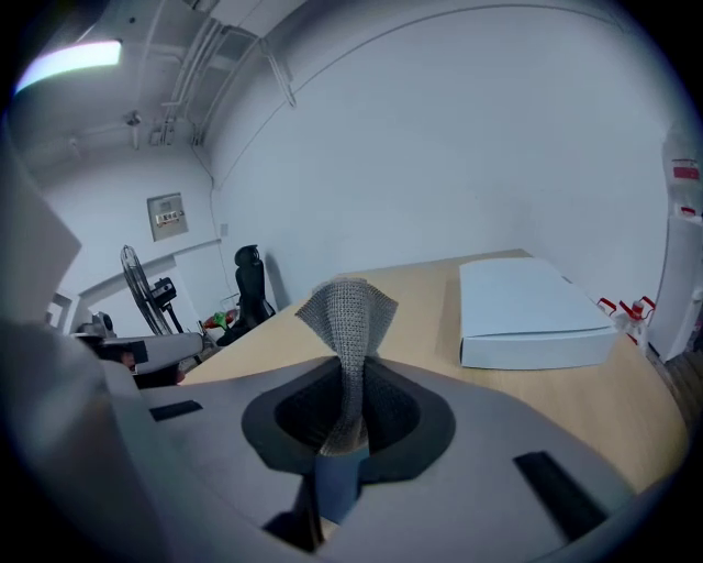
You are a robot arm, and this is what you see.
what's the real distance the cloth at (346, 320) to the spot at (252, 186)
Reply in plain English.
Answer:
That's roughly 1751 mm.
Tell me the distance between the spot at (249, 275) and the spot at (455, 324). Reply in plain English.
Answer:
About 1447 mm, straight-line.
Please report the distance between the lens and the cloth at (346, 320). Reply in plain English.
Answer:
99 mm.
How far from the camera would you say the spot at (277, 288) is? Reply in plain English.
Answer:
1612 mm from the camera.
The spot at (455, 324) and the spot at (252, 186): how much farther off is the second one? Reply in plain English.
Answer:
Approximately 1012 mm.
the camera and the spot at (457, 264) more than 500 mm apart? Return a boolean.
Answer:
true
